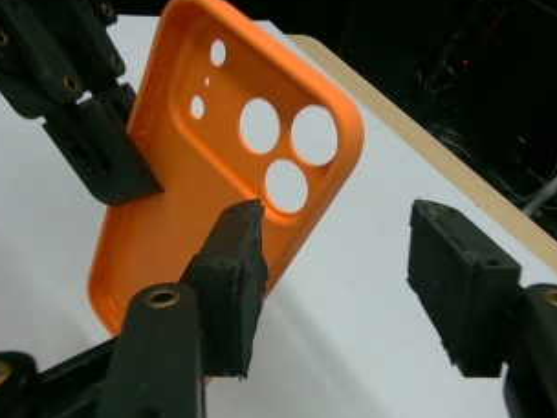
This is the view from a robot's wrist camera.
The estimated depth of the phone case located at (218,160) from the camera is 13.8 centimeters.
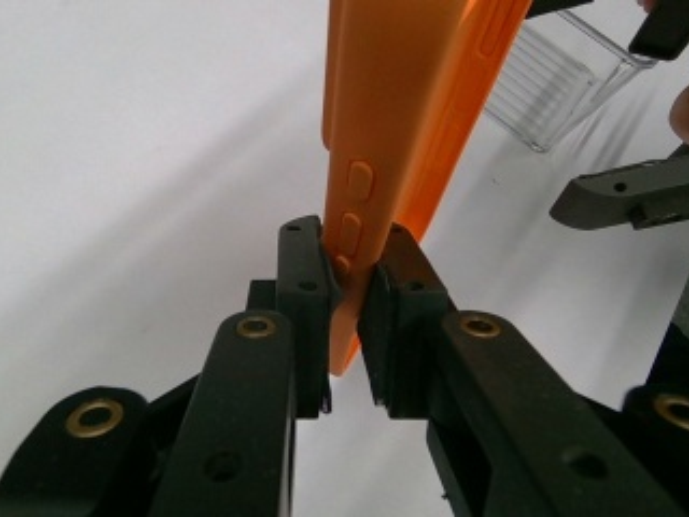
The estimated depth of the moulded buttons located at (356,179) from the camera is 7.8 centimeters.
